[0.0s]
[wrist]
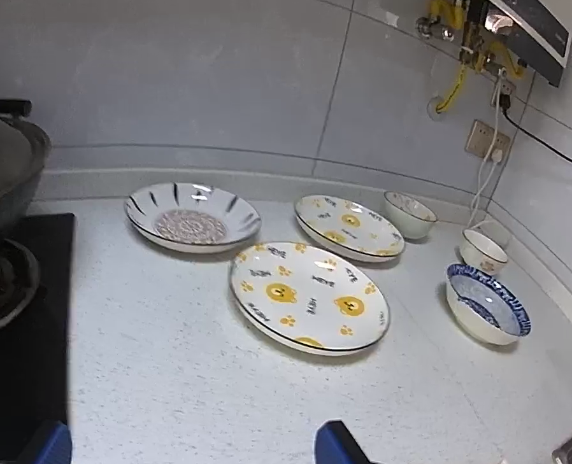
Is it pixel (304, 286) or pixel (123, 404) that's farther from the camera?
Pixel (304, 286)
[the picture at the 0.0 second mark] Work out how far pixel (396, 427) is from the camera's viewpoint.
34.5 centimetres
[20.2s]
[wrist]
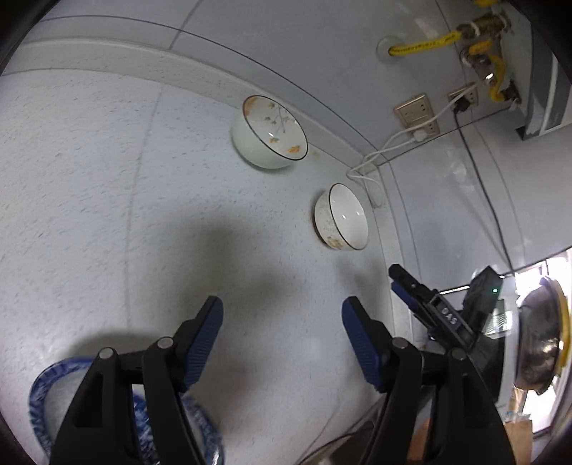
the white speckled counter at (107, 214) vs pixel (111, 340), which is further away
The white speckled counter at (107, 214)
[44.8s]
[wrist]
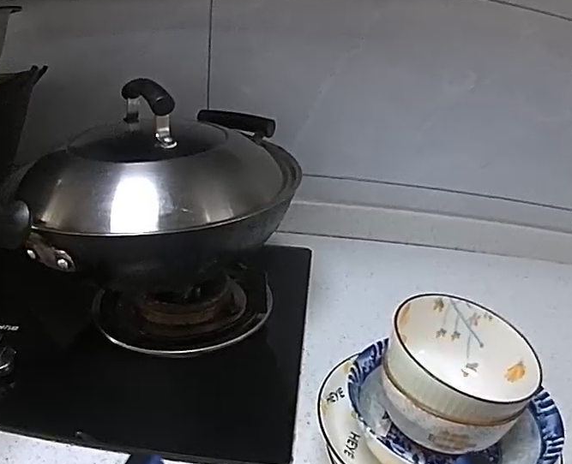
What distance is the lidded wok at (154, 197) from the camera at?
43.6 centimetres
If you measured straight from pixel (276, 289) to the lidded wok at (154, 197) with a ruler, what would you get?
24.1 centimetres
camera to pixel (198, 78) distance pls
72.8 centimetres
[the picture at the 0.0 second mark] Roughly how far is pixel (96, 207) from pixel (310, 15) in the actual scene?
47.4 centimetres
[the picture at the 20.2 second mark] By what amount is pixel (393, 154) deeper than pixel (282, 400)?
27.6 centimetres
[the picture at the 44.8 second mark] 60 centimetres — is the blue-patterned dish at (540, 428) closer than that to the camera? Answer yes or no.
Yes
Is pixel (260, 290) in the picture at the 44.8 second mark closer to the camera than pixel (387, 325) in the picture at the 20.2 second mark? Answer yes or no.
No
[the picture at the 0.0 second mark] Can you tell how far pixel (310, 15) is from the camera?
58.6 centimetres
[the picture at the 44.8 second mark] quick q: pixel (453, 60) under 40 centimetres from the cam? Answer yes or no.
No
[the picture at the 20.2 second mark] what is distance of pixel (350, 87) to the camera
30.2 centimetres
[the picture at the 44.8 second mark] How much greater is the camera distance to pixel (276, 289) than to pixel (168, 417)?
20.8 centimetres
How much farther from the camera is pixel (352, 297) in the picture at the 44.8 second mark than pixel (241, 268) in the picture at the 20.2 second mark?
37.9 centimetres
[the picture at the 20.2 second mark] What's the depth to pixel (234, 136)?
26.9 centimetres
